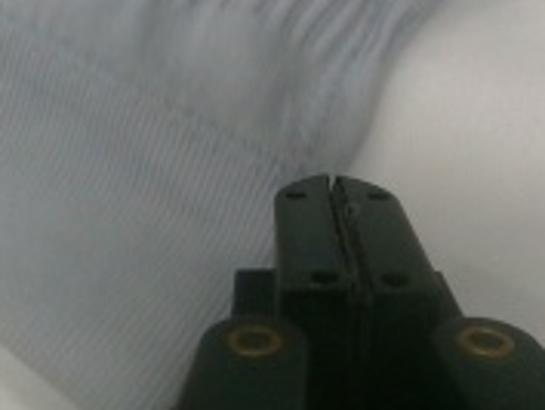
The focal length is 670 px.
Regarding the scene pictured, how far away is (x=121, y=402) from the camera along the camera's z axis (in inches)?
4.09

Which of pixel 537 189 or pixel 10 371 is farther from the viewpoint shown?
pixel 537 189

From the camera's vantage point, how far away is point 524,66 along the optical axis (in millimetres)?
152

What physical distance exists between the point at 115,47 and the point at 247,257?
0.166 feet

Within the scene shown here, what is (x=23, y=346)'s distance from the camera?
11.0 centimetres

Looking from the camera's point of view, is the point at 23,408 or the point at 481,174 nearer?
the point at 23,408

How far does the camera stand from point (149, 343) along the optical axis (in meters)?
0.11

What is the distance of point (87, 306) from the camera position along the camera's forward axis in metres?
0.11

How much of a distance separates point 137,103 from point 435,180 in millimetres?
63

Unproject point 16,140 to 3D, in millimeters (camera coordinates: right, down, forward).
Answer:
(-49, -13, 128)

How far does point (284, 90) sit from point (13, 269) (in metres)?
0.06

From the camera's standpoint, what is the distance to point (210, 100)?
12.8cm

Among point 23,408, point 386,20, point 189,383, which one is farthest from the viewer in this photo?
point 386,20

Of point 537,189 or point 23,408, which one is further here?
point 537,189

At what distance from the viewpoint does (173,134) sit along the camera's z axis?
126 mm

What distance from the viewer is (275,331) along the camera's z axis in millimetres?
73

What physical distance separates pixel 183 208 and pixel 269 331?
5.3cm

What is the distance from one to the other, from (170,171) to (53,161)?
2.3 centimetres

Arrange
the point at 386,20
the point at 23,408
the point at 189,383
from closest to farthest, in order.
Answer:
the point at 189,383 < the point at 23,408 < the point at 386,20

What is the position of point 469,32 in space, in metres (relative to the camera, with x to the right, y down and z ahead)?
(0.046, -0.040, 0.155)

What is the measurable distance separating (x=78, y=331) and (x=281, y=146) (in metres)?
0.05

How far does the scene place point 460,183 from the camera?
14.1 cm

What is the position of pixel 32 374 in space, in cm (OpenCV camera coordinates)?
(-3.9, 2.8, 10.9)
